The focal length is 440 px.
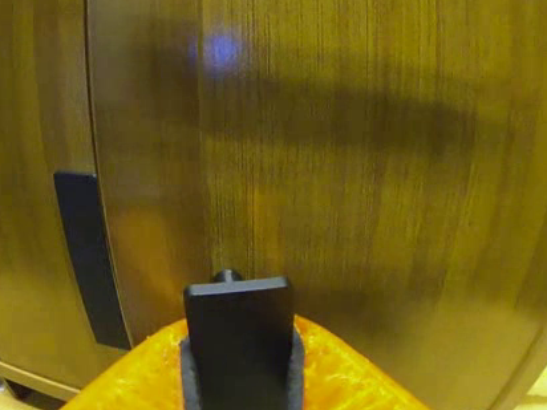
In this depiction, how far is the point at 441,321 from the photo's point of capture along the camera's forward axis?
159 mm

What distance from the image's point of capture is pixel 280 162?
0.422ft

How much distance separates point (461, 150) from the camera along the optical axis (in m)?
0.124

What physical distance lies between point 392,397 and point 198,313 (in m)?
0.056

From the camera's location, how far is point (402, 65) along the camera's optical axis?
4.43 inches

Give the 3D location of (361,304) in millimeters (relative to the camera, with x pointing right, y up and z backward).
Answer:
(33, -43, -155)

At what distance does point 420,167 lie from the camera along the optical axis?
0.127m

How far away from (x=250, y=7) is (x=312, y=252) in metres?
0.091

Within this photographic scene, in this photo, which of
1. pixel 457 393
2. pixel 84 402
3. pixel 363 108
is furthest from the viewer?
pixel 457 393

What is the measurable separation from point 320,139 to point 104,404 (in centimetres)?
10.1

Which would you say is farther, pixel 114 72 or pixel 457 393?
pixel 457 393

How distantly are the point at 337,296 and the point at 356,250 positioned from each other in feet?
0.078

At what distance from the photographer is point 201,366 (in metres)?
0.114

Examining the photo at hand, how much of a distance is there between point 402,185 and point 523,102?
51 millimetres

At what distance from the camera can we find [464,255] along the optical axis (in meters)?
0.143

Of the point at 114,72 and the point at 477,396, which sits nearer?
the point at 114,72

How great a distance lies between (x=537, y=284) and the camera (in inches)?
5.88

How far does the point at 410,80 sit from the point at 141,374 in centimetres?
11.9

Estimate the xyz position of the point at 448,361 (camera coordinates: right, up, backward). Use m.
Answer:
(0.080, -0.085, -0.174)

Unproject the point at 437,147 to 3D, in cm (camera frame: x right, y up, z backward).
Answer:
(5.1, 1.9, -12.4)

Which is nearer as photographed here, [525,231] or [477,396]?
[525,231]

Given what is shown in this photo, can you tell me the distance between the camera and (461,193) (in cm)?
13.1

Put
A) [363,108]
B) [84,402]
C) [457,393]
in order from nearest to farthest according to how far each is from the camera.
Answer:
[84,402]
[363,108]
[457,393]
